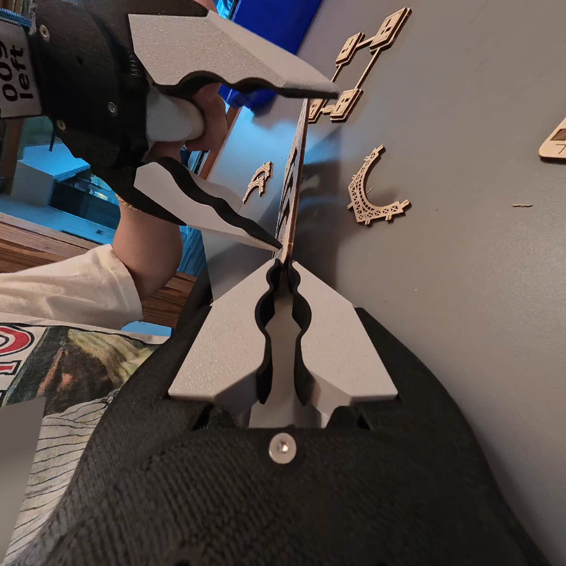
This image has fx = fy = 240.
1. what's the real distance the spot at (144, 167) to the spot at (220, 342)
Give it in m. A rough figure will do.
about 0.13 meters
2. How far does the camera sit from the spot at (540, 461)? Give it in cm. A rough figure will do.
about 7 centimeters
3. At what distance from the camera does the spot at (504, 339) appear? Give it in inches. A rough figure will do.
about 3 inches
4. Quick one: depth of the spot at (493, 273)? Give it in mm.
about 89 millimeters
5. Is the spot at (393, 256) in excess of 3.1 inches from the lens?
yep
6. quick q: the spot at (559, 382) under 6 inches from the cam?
yep
